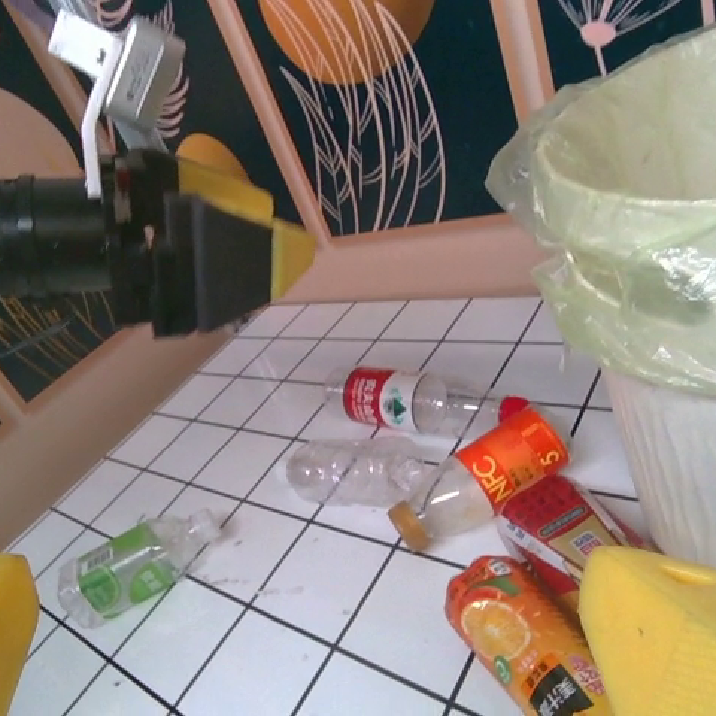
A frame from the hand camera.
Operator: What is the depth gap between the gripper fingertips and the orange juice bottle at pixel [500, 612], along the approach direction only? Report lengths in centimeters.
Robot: Approximately 18.7 centimeters.
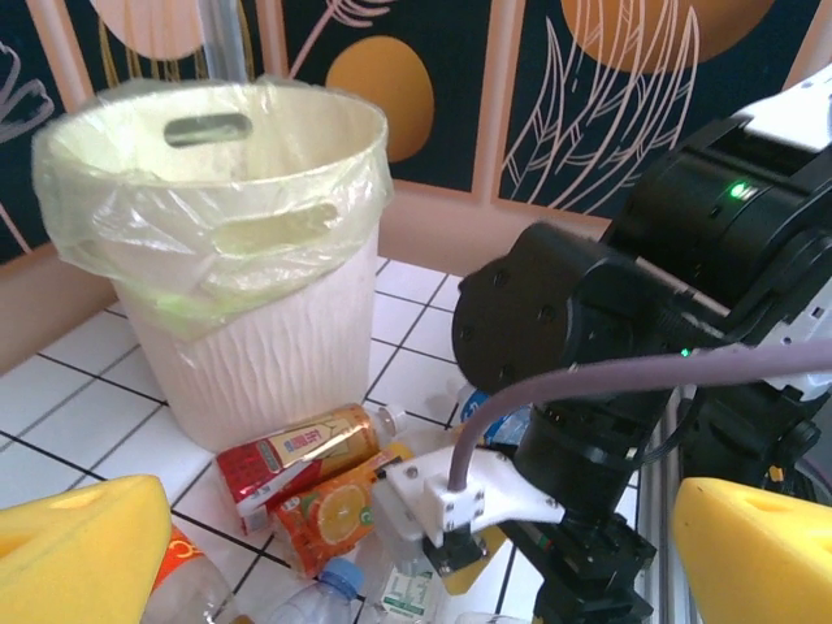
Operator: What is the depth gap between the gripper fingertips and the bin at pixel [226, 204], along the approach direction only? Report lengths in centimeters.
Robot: Approximately 25.9 centimeters.
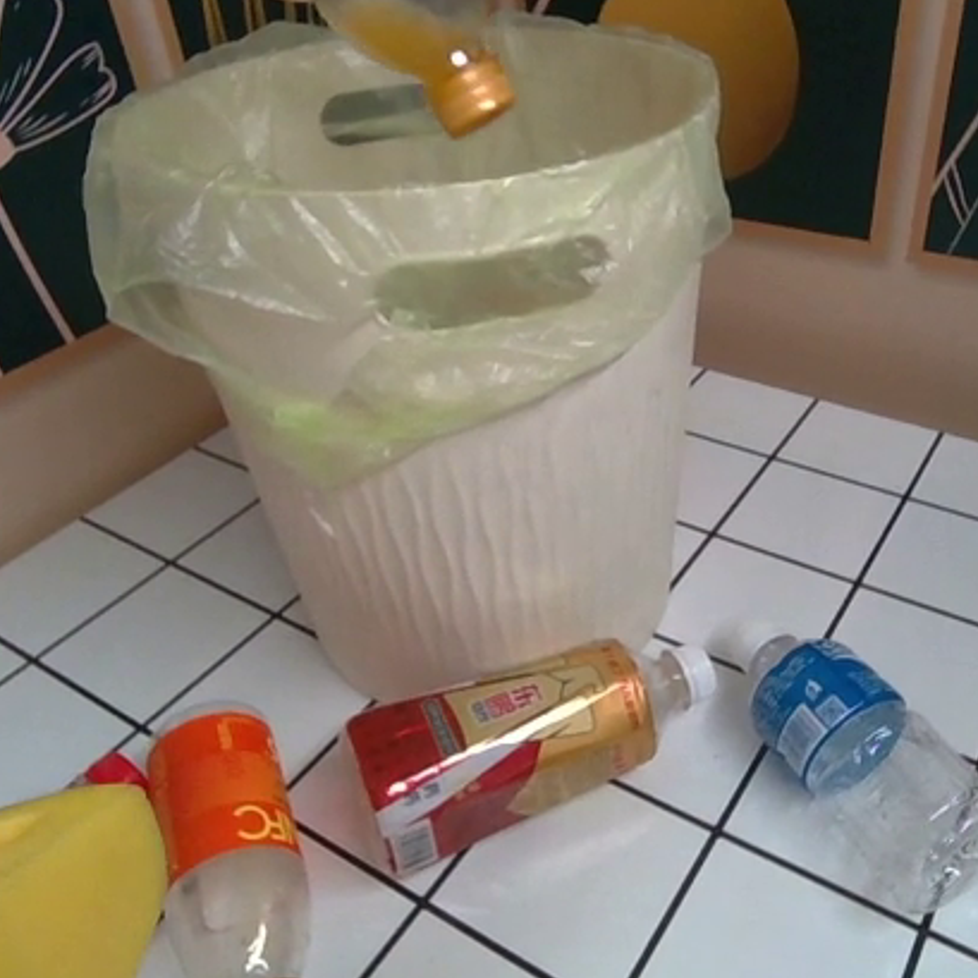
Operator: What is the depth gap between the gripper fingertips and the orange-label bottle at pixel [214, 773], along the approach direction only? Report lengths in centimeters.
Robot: Approximately 24.8 centimeters.
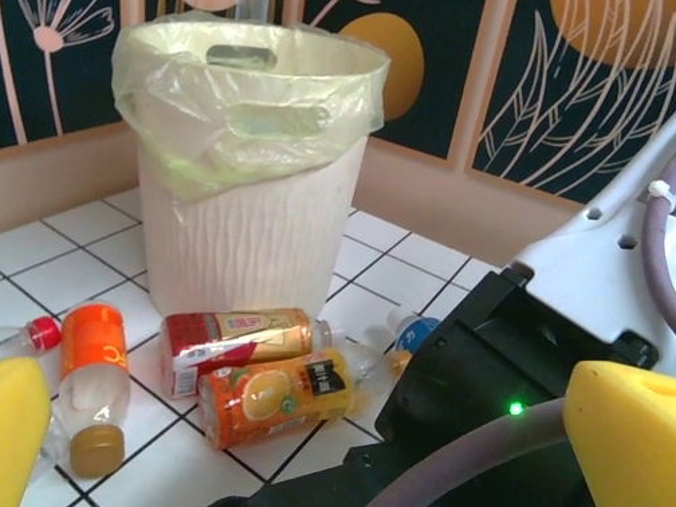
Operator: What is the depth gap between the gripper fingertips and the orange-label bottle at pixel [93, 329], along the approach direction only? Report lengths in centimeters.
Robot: Approximately 30.4 centimeters.
